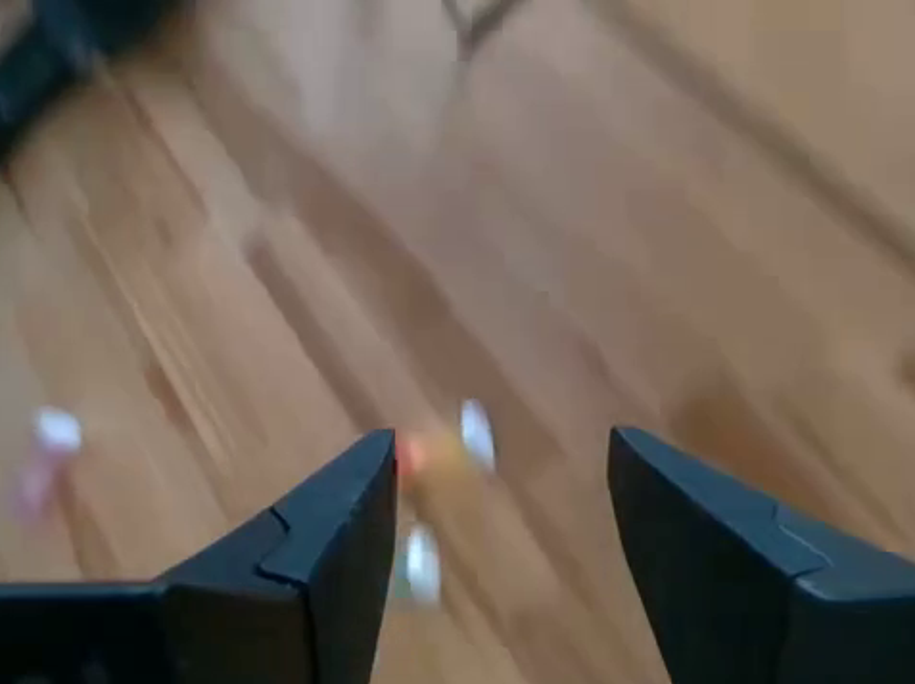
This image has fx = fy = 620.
* **tool tip to the white cap at pixel (60, 432) along axis:** 27.4 centimetres
* **the white cap at pixel (60, 432) side relative to gripper (left/right):** Left
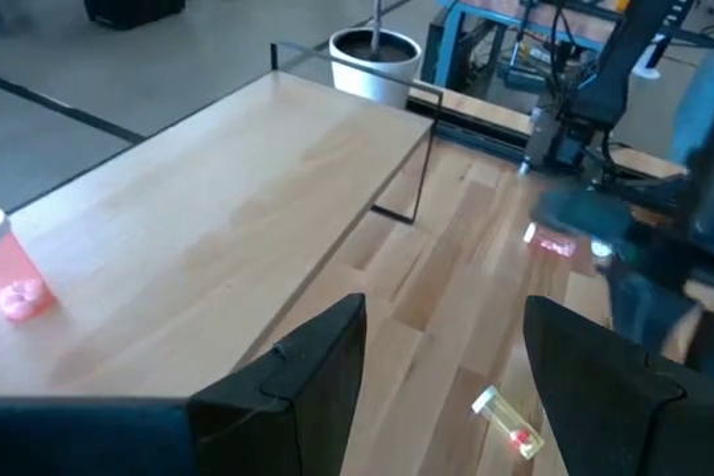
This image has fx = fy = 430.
* **tool tip to the pink bottle at pixel (19, 291) along axis:** 10.1 centimetres
* **the pink bottle at pixel (19, 291) side relative to gripper (left/right):** Left
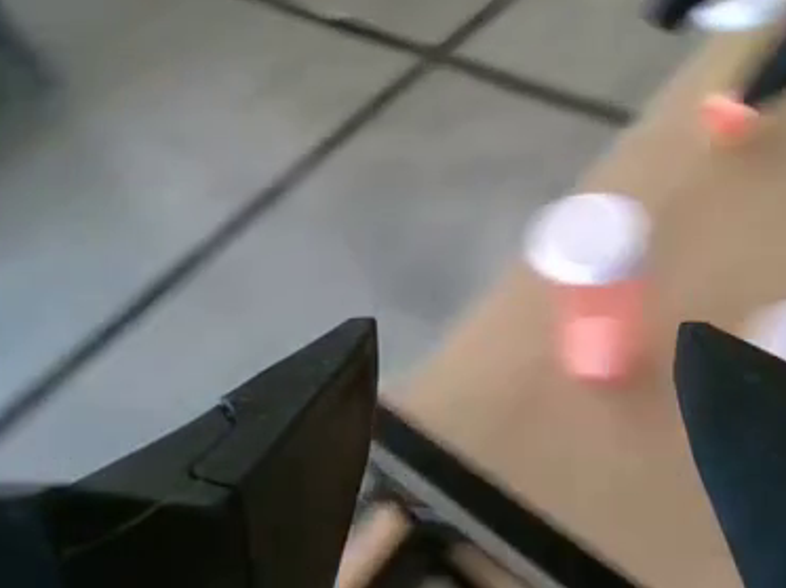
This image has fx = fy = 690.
* **tool tip to the pink bottle at pixel (580, 228) along axis:** 8.3 centimetres
* **the pink bottle at pixel (580, 228) side relative to gripper (left/right):** Right
